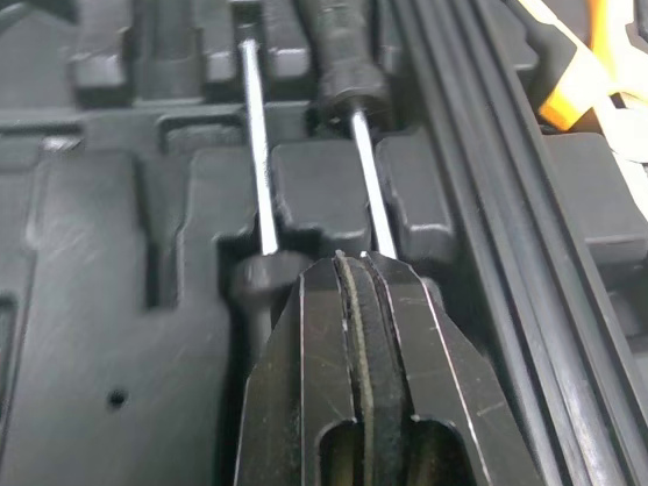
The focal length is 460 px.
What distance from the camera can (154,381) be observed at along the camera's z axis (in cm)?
9.5

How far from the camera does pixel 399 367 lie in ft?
0.213

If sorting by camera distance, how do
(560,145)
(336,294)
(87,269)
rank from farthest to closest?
(560,145) → (87,269) → (336,294)

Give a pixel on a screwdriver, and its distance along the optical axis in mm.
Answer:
[351, 102], 128 mm

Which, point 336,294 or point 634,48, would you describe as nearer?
point 336,294

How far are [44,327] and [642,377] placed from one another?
132 mm

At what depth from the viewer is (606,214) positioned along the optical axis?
0.391 feet

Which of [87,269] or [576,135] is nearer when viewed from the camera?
[87,269]

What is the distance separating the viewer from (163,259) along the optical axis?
4.27 inches

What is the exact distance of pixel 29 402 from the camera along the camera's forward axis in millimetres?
90

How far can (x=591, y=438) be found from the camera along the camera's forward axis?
0.094 meters

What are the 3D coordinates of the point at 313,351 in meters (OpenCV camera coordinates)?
(-0.002, 0.016, 0.066)

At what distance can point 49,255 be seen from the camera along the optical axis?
0.333 ft

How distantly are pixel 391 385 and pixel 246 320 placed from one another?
47 mm

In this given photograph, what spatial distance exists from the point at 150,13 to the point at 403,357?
0.134 m

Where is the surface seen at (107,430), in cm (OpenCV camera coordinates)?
(-4.3, 3.7, 9.1)

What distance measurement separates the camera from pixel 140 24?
0.136 metres
